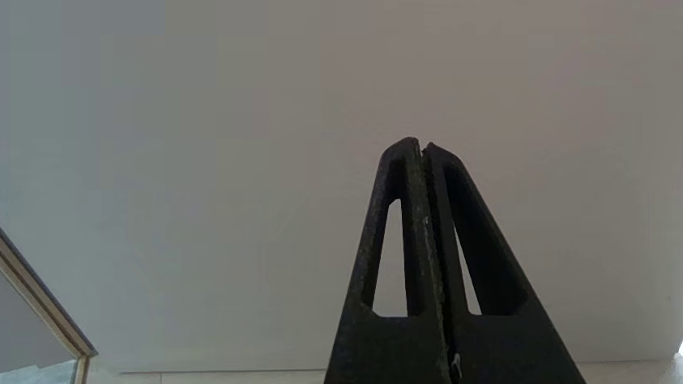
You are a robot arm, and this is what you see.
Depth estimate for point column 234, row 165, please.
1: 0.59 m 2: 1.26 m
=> 1
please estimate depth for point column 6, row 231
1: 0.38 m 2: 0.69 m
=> 2
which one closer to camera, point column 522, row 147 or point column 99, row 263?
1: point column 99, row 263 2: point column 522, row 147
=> 2
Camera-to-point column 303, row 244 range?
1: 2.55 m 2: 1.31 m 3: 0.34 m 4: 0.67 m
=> 4
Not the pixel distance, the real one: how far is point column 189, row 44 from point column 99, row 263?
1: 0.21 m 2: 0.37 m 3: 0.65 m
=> 2
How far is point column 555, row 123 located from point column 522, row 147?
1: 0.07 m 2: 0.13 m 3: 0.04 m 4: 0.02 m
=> 3
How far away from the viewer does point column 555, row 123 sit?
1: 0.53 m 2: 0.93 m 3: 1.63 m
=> 1
